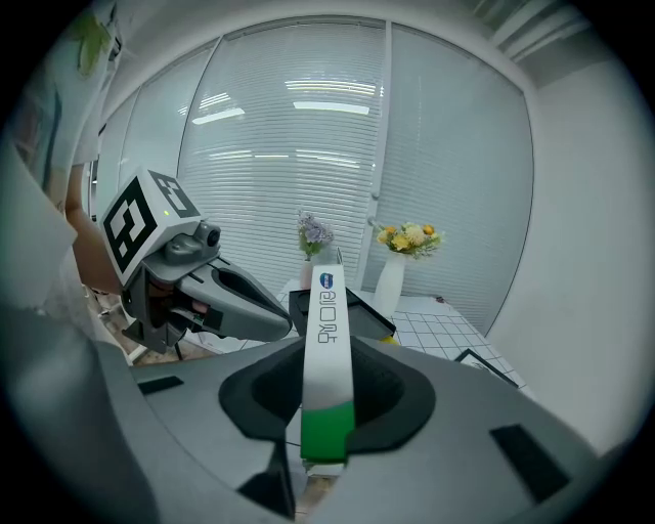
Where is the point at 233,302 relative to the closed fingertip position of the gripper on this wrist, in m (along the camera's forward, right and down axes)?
(0.005, -0.070, -0.020)

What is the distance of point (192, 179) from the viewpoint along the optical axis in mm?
640

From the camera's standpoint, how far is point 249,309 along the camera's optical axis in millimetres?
116

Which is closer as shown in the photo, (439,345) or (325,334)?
(325,334)

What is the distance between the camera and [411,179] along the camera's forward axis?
59.3 centimetres

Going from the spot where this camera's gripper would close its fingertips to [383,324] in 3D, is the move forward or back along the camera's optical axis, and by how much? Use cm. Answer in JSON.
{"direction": "forward", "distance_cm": 28.1}

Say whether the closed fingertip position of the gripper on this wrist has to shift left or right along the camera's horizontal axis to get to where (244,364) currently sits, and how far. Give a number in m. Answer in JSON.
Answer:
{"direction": "left", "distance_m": 0.031}

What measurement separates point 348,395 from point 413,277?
776 mm

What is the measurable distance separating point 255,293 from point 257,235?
25.05 inches

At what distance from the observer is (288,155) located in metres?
0.598

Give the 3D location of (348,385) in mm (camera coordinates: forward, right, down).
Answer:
(65, 10, 63)

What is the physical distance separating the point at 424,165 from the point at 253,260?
94.1 cm

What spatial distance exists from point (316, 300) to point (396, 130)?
80.7 centimetres

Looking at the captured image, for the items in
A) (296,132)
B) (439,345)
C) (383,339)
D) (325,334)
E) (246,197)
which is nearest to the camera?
(325,334)

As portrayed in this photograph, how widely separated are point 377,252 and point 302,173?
486 millimetres

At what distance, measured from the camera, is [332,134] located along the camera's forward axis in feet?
1.843

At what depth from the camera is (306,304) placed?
42.2 centimetres

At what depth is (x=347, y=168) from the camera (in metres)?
0.602

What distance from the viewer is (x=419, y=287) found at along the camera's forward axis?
72.7cm

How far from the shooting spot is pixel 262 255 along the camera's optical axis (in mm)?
735

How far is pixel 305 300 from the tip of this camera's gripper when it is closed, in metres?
0.349

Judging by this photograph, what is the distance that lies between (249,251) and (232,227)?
5.89 inches

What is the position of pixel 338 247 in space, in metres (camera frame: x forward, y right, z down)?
(0.701, 0.043, -0.063)

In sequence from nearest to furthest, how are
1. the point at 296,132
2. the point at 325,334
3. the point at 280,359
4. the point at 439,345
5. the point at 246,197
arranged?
the point at 280,359 < the point at 325,334 < the point at 439,345 < the point at 296,132 < the point at 246,197

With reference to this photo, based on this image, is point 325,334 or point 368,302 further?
point 368,302

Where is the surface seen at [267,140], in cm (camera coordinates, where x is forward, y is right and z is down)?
(57.9, -28.2, -55.5)

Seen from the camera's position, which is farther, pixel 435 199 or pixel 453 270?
pixel 453 270
